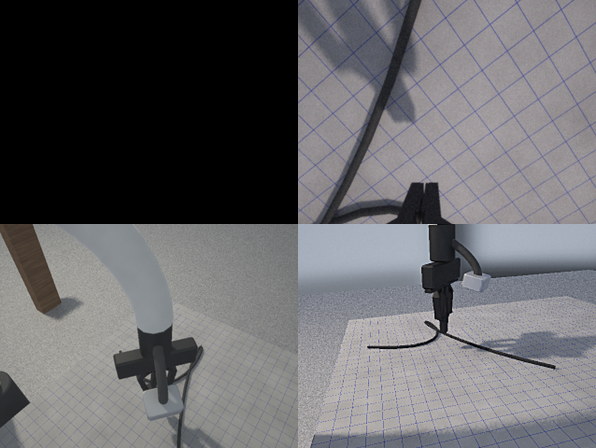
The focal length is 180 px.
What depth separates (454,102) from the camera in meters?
0.132

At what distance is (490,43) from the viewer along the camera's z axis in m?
0.123

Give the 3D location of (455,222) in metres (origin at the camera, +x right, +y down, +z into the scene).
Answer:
(0.007, 0.095, 0.156)

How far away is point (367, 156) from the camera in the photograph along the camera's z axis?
14.1cm

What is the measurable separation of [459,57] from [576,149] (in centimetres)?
11.4

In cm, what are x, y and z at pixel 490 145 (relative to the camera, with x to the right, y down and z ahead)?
(3.3, 2.5, 14.0)

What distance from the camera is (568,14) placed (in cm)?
12.0

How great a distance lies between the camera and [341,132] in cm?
13.7

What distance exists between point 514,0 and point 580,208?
172mm

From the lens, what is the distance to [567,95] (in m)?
0.132

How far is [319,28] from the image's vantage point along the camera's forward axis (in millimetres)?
120

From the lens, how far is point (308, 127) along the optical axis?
136 mm

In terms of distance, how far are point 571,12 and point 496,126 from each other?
0.087m

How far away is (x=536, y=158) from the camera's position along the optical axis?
14.3 centimetres

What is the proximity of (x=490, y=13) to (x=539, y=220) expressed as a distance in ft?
0.554

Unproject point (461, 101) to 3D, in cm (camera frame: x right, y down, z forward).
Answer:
(1.1, -0.7, 13.2)

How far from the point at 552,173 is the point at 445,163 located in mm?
86

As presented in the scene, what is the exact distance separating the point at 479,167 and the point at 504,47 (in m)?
0.090
